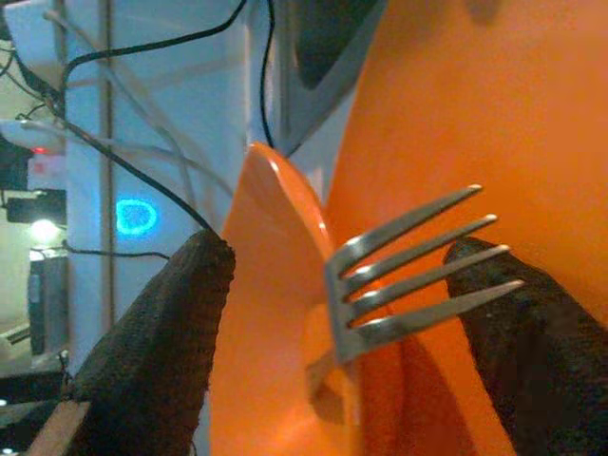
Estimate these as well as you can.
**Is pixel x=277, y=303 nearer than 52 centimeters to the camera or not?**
Yep.

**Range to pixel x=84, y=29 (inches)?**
~16.6 inches.

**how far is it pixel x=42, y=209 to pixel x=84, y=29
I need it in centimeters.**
~21.8 centimeters.

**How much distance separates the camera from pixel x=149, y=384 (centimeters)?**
~6.2 centimeters.

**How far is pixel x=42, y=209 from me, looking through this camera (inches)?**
~18.6 inches.

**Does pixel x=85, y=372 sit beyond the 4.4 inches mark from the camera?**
Nope.

